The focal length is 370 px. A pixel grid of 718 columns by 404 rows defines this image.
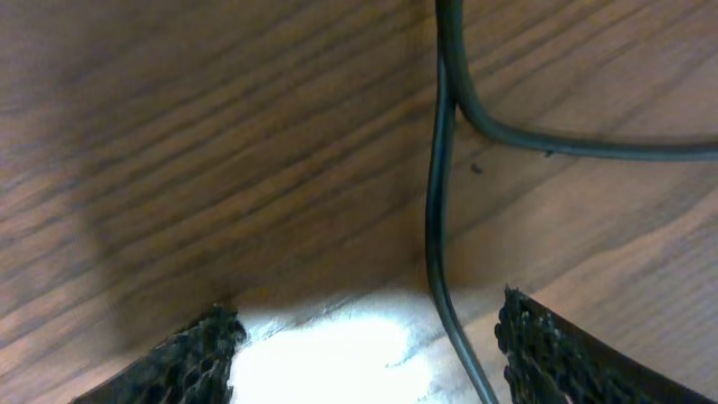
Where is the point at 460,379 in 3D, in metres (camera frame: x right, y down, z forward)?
(0.034, 0.058, 0.117)

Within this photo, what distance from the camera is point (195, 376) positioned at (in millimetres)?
79

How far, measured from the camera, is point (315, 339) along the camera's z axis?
0.105 metres

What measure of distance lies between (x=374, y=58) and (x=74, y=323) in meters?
0.103

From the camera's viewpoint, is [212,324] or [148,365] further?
[212,324]

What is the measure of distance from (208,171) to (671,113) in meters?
0.140

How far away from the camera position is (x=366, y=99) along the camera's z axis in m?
0.096

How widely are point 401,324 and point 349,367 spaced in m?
0.020

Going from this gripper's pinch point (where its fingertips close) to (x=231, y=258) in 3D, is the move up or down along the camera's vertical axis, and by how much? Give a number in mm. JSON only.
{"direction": "up", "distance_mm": 19}

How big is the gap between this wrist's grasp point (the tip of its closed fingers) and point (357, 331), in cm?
1.3

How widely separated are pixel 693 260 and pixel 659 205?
27 mm

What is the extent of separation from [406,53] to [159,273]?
8.7cm

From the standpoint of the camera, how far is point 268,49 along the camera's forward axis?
9.0 centimetres

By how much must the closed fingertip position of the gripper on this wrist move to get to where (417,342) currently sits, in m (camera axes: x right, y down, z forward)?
(0.019, 0.009, 0.017)

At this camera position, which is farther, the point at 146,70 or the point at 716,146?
the point at 716,146

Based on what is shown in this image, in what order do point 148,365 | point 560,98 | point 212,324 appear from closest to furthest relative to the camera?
point 148,365 → point 212,324 → point 560,98

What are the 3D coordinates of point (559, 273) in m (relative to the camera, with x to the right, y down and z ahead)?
(0.066, 0.024, 0.116)

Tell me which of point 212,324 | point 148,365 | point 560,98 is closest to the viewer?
point 148,365

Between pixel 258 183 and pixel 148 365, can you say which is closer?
pixel 148 365

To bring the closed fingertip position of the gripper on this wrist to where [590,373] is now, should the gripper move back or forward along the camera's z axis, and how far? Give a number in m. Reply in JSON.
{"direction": "back", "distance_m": 0.032}

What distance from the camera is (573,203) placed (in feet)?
0.370

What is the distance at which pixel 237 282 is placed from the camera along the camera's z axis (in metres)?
0.098

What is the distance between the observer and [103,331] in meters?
0.094

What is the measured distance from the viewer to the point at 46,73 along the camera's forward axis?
0.082 meters

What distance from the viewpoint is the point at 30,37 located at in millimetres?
81

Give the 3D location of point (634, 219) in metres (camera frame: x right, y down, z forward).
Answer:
(0.091, 0.006, 0.118)
